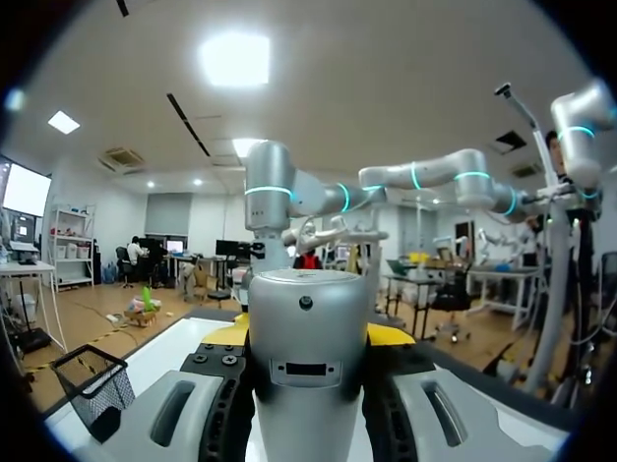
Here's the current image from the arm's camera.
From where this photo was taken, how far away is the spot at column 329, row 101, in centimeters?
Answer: 204 centimeters
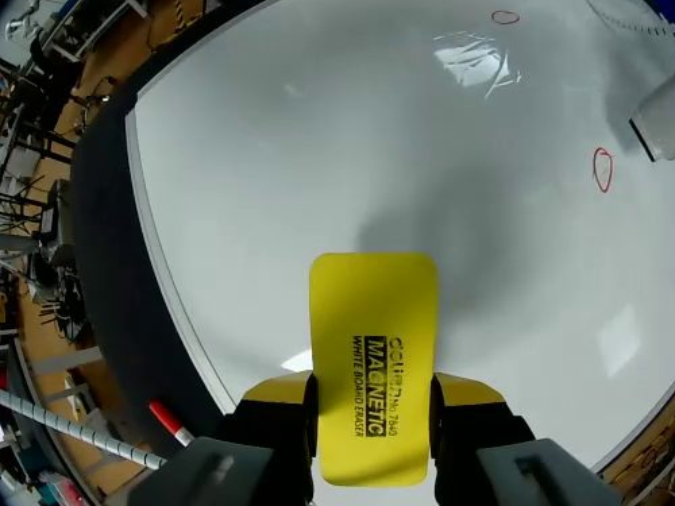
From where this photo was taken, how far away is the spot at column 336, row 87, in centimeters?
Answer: 18 centimeters
